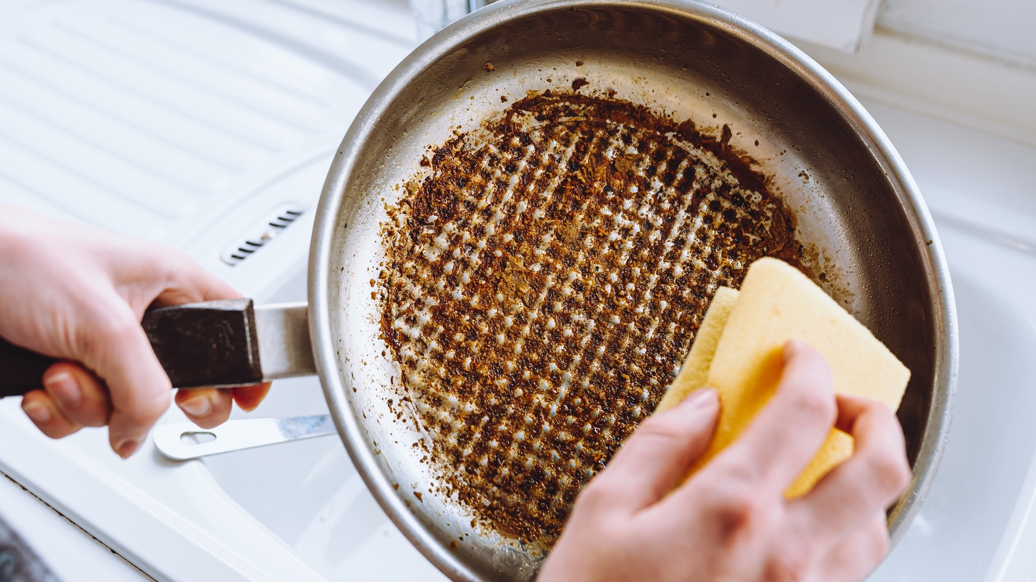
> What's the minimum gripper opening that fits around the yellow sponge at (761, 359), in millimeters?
It measures about 80 mm.
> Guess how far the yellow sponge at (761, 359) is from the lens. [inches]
Maybe 11.3 in.
